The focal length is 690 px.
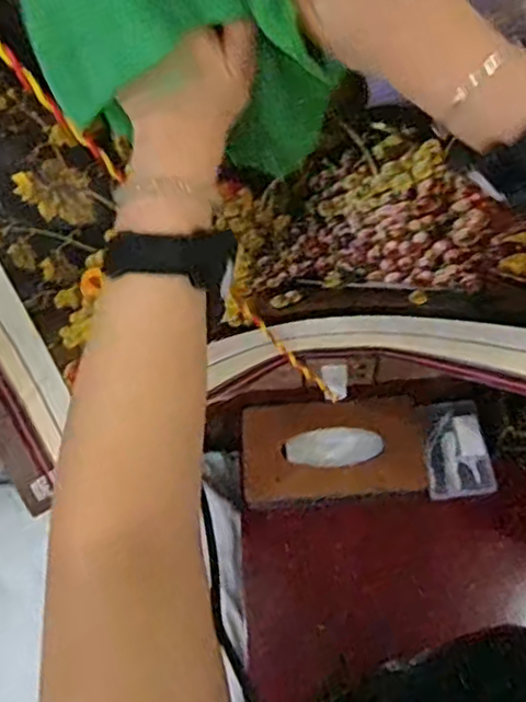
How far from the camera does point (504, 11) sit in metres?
0.390

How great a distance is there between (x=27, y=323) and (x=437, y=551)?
668 mm

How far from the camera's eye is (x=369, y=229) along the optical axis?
0.583 metres

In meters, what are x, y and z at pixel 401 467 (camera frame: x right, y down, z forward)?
(0.196, 0.159, 1.017)

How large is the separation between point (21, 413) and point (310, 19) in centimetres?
45.5

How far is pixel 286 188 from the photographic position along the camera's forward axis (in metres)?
0.536

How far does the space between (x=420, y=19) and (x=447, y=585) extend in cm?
82.8

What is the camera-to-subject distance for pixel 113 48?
1.210 ft

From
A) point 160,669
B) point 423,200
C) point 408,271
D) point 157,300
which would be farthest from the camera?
point 408,271

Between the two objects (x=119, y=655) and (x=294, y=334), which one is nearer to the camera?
(x=119, y=655)

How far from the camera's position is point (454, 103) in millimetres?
352

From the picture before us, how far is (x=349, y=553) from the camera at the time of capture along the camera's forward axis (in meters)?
1.001

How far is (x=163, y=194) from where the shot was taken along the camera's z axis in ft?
1.313

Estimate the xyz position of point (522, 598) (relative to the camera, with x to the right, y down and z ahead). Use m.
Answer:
(0.339, 0.318, 0.970)

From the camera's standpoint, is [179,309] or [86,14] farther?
[179,309]

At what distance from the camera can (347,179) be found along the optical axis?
52.9 centimetres

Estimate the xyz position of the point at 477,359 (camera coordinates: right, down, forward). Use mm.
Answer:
(221, 7, 724)

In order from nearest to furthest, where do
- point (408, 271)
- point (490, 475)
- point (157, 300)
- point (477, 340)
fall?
point (157, 300), point (408, 271), point (477, 340), point (490, 475)

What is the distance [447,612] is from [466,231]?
0.599 metres

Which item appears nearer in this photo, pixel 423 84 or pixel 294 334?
pixel 423 84

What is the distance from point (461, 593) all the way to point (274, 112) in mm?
765

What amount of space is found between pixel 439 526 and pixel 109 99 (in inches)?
31.04

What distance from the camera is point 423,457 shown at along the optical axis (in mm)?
1018
